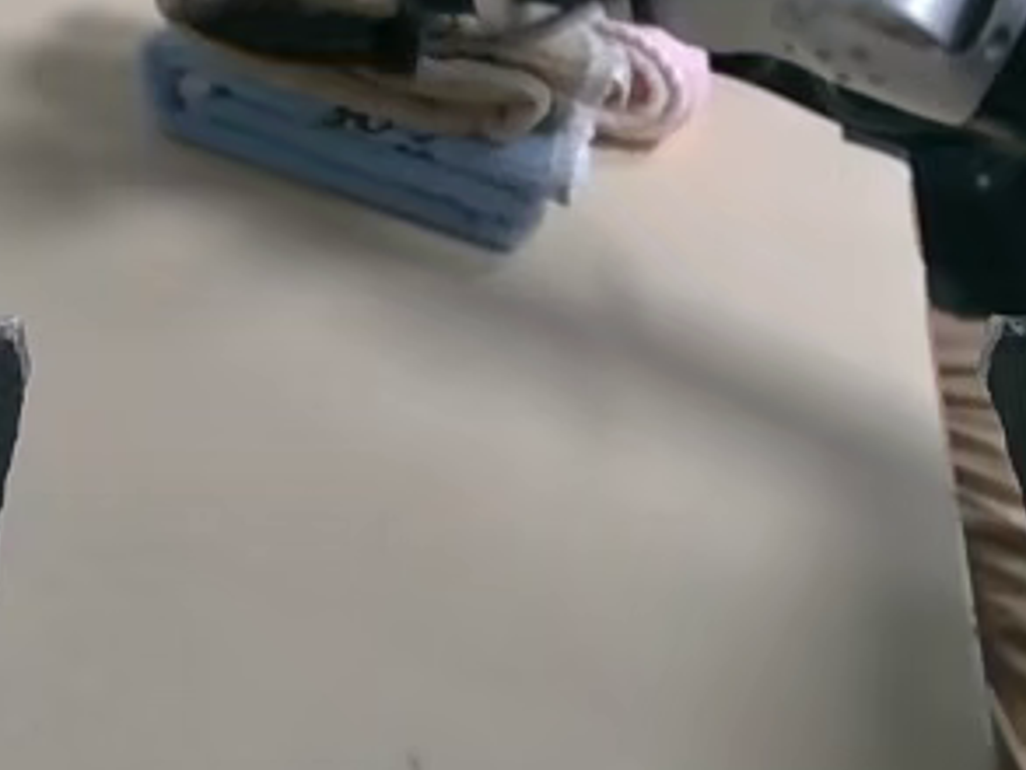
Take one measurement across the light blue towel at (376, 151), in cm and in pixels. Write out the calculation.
Real span: about 15.1 cm
Endpoints: (147, 95), (566, 198)
Span in the image = sqrt((566 - 147)^2 + (198 - 95)^2) = 431 px
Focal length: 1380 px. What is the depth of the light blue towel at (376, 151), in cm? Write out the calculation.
Distance = focal length * real span / span in the image = 1380 * 15.1 / 431 = 48.3 cm
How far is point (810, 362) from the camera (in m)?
0.47
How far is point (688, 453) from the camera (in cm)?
38.6
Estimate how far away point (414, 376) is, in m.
0.38
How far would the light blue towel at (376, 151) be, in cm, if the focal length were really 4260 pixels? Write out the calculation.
Distance = focal length * real span / span in the image = 4260 * 15.1 / 431 = 149.2 cm
